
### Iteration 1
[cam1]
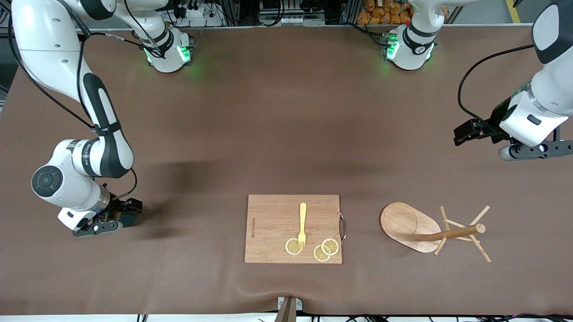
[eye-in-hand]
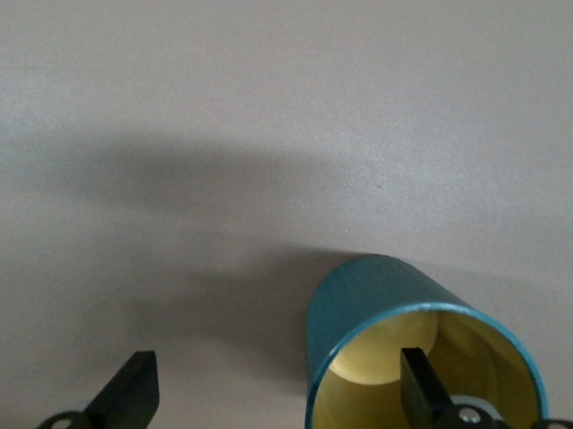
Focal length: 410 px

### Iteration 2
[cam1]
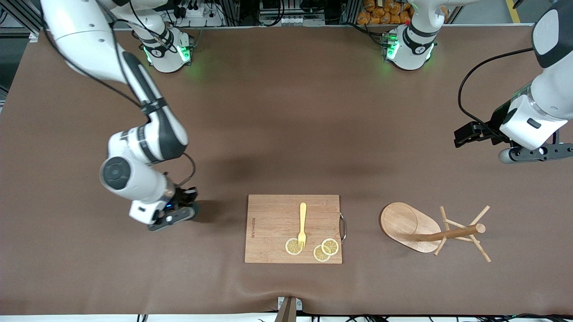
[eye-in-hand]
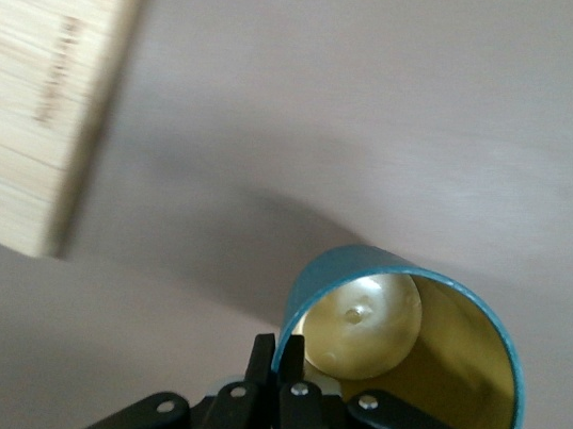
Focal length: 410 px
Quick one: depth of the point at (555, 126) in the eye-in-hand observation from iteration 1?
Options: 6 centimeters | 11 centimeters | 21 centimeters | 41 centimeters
21 centimeters

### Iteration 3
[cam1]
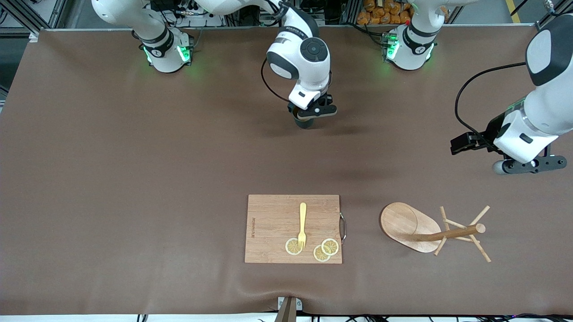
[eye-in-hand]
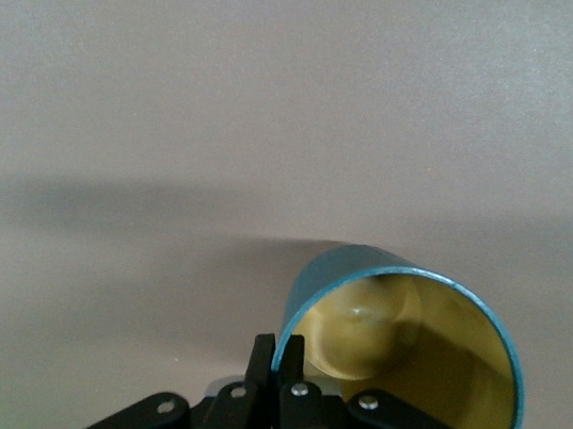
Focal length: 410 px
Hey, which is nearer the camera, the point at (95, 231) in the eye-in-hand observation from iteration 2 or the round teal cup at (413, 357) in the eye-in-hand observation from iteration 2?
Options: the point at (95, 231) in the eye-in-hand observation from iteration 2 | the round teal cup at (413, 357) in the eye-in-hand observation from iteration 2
the round teal cup at (413, 357) in the eye-in-hand observation from iteration 2
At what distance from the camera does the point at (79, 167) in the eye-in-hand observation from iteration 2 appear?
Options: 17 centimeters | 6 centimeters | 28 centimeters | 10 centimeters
28 centimeters
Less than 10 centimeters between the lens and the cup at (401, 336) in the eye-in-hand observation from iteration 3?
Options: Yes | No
No
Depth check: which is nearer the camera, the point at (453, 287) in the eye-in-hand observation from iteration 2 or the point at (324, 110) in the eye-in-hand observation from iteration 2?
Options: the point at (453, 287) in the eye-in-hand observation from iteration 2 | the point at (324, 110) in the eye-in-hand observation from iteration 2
the point at (453, 287) in the eye-in-hand observation from iteration 2
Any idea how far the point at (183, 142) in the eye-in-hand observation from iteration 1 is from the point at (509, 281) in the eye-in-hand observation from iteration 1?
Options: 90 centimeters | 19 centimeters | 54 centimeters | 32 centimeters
19 centimeters
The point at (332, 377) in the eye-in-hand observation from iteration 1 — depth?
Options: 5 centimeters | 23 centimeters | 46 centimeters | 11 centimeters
23 centimeters
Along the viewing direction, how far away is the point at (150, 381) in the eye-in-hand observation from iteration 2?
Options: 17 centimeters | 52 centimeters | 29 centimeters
29 centimeters
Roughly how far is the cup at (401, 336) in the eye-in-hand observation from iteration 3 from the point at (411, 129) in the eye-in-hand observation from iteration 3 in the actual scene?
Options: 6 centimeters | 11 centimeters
11 centimeters
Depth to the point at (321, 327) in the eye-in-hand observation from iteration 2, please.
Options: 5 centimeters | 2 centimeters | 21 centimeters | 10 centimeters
21 centimeters
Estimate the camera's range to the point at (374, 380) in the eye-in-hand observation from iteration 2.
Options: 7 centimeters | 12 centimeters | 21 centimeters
21 centimeters
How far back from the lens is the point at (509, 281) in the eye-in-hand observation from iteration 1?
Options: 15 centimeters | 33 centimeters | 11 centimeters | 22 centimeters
22 centimeters
